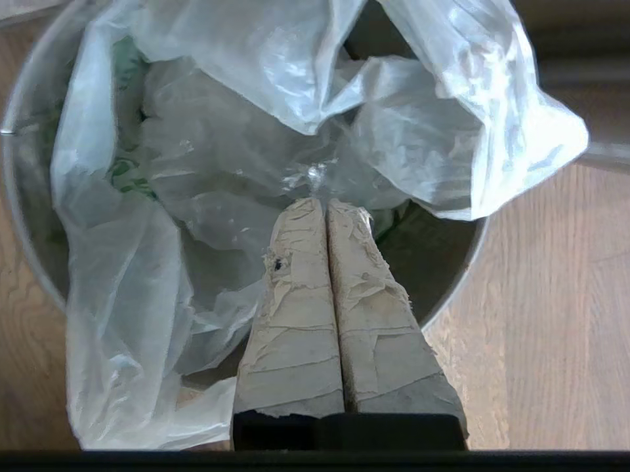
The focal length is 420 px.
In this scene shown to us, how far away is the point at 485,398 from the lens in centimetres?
65.6

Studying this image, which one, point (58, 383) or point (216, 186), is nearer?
point (216, 186)

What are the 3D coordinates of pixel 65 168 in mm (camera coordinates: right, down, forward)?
(-118, -32, 191)

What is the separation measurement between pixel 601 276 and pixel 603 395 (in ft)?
0.727

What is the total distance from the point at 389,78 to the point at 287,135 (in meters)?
0.063

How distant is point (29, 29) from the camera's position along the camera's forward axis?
38.4 centimetres

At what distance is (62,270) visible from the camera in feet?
0.584

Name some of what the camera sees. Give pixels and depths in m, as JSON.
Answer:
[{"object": "trash bag", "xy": [233, 131], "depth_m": 0.234}]

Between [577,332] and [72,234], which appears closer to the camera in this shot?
[72,234]

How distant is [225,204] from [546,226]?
0.484 m

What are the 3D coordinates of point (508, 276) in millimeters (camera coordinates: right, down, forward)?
(258, 55, 585)

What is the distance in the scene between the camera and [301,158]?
0.699 feet

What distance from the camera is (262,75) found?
0.549 feet

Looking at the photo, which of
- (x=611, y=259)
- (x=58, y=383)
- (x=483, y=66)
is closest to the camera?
(x=483, y=66)

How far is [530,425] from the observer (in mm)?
693

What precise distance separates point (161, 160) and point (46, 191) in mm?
81

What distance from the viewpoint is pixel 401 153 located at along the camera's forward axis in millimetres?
190

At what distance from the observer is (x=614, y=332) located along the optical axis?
0.653 m
